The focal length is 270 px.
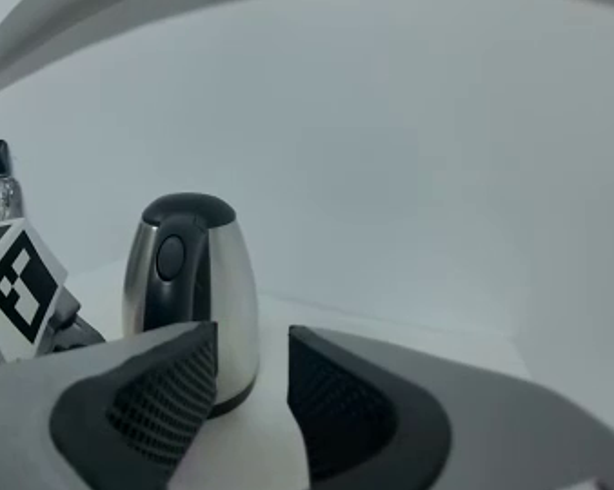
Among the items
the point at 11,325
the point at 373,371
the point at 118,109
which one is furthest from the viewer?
the point at 118,109

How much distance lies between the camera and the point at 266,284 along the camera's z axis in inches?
19.10

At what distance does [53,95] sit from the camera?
49.6cm

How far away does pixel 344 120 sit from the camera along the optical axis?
1.163 feet

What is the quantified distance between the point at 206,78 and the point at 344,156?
26.8 centimetres

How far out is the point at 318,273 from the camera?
44.7cm

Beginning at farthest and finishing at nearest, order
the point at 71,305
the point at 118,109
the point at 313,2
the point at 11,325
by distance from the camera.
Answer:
the point at 118,109 > the point at 313,2 > the point at 71,305 > the point at 11,325

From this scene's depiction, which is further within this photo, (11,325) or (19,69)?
(19,69)

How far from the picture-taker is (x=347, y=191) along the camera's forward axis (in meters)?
0.389

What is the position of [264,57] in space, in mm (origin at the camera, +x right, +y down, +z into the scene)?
(-55, -281, 349)

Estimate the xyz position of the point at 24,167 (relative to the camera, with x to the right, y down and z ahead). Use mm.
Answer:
(-1002, -239, 635)

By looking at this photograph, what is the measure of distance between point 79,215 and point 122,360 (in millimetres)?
780

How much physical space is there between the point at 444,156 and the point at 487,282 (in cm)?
18.4

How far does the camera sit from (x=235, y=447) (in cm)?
23.0

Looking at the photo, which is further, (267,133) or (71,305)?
(267,133)

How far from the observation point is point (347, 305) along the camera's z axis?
450mm

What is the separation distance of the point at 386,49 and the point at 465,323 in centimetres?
39.9

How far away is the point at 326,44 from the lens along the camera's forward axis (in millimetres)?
321

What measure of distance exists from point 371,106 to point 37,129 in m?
0.978

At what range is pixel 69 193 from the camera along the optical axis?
0.581 meters

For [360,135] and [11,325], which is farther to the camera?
[360,135]

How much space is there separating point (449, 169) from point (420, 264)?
0.439 feet

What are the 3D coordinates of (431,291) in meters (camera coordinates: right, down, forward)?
(0.180, 0.069, 0.400)
